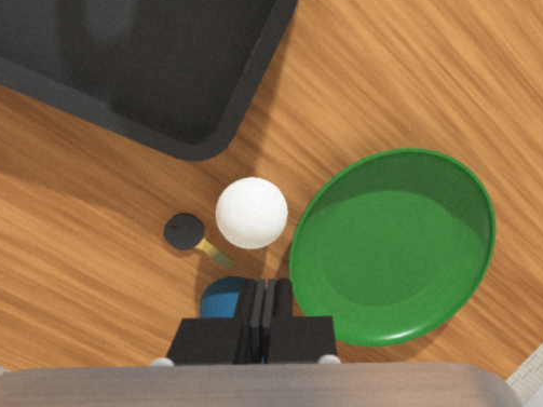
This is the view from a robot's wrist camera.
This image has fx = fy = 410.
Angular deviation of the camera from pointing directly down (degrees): 22°
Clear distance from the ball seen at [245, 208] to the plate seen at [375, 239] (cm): 1.0 cm
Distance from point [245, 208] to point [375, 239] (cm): 10.2 cm
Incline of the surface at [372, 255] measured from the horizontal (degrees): 0°
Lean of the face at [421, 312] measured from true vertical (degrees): 64°
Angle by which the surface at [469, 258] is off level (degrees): 26°
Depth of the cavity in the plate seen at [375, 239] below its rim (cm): 1.4 cm
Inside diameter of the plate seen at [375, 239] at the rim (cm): 13.8 cm
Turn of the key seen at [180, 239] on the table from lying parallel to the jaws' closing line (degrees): 47°
